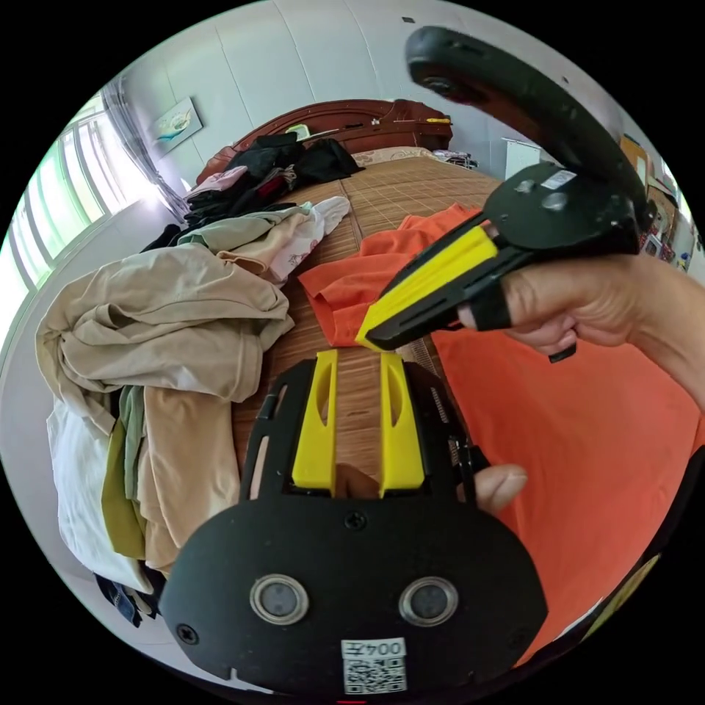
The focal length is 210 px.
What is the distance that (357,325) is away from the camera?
0.30m
